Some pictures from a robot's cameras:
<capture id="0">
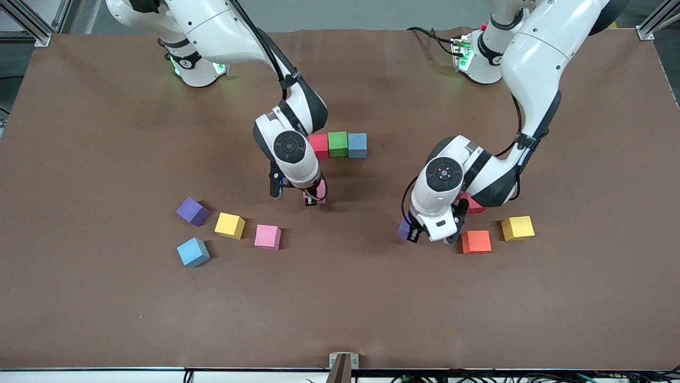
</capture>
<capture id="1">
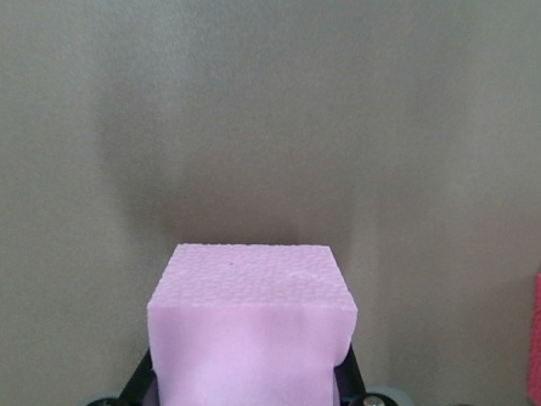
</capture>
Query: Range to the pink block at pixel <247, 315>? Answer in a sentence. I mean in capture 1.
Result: Along the camera's viewing axis, the pink block at pixel <247, 315> is 5.1 inches out.
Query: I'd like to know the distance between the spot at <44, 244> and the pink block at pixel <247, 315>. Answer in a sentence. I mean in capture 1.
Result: The distance from the spot at <44, 244> to the pink block at pixel <247, 315> is 4.0 inches.
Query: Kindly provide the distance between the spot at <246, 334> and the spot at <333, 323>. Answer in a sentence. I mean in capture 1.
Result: The vector from the spot at <246, 334> to the spot at <333, 323> has a length of 1.0 inches.
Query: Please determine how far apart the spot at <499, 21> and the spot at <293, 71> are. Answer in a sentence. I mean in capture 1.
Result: distance from the spot at <499, 21> to the spot at <293, 71> is roughly 3.3 inches
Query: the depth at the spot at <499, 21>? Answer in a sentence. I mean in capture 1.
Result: The spot at <499, 21> has a depth from the camera of 7.2 inches.
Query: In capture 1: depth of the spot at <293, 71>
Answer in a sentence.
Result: The depth of the spot at <293, 71> is 7.1 inches.
